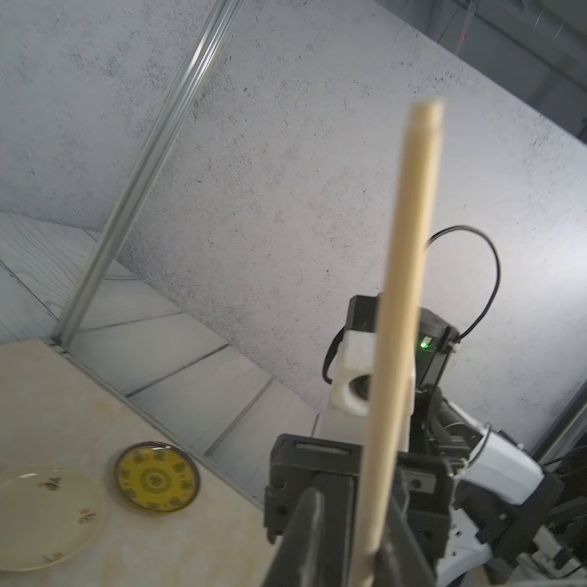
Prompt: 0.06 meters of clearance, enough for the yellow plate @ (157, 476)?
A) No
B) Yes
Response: A

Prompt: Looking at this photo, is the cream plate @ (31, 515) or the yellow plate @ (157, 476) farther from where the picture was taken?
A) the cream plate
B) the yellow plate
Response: B

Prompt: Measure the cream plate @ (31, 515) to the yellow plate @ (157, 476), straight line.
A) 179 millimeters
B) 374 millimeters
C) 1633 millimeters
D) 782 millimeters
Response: A

